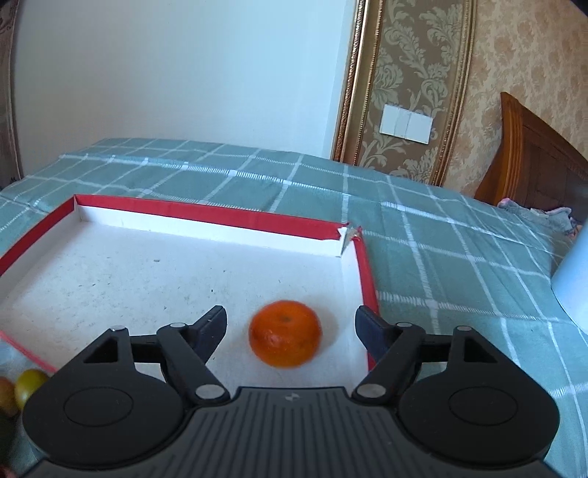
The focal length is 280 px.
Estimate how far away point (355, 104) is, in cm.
66.9
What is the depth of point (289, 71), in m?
0.69
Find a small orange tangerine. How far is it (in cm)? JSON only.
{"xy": [284, 331], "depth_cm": 15.1}
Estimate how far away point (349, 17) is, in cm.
55.5
